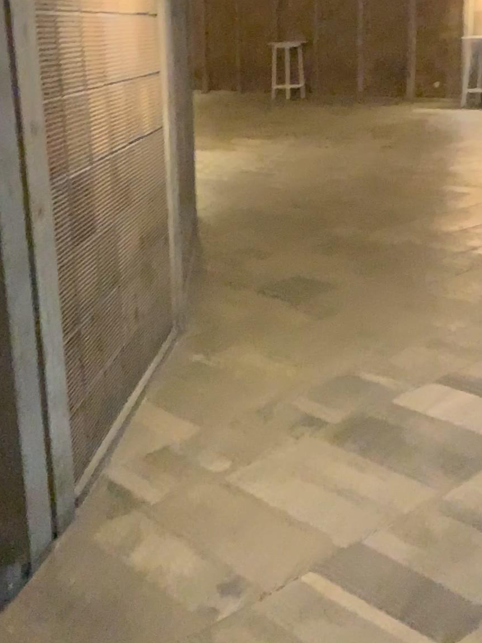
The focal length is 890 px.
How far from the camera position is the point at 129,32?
3.53 m

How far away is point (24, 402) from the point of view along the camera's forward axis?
97.6 inches

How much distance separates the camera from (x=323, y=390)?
3.85m

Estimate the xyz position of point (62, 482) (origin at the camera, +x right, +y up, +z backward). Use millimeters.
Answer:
(-562, -504, -2828)

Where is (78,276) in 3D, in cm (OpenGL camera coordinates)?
(-54, 15, -297)

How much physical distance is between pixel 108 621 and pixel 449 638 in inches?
34.1

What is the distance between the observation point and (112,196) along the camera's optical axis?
3348 mm

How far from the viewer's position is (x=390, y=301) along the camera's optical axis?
16.3 feet

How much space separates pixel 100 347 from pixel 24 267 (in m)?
0.83

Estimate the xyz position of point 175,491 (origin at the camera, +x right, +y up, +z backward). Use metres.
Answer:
(-0.22, -0.57, -3.04)

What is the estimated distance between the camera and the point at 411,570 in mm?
2587

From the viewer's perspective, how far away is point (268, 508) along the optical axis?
293 cm

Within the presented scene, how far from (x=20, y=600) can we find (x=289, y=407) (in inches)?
59.7

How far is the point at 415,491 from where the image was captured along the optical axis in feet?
9.91

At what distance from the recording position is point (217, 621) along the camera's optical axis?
2381 mm
